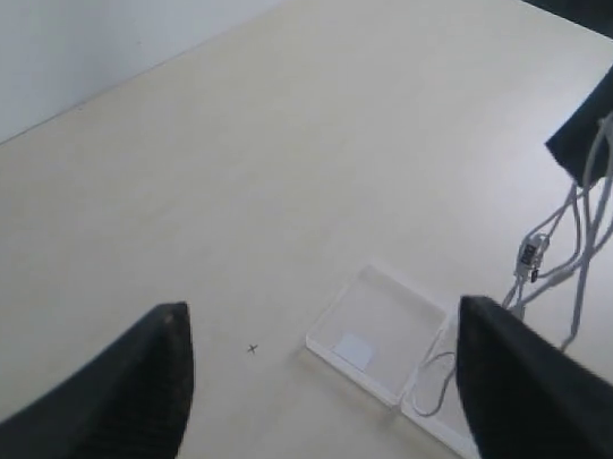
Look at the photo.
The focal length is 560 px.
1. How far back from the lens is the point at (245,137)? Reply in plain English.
The distance between the lens and the point at (245,137) is 66.0 cm.
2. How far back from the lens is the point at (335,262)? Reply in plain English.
The distance between the lens and the point at (335,262) is 55.1 cm.
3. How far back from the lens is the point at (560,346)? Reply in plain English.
The distance between the lens and the point at (560,346) is 50.3 cm.
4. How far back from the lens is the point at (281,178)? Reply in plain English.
The distance between the lens and the point at (281,178) is 61.9 cm.
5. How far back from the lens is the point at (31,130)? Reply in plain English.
The distance between the lens and the point at (31,130) is 65.5 cm.
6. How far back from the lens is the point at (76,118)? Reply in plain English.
The distance between the lens and the point at (76,118) is 67.2 cm.
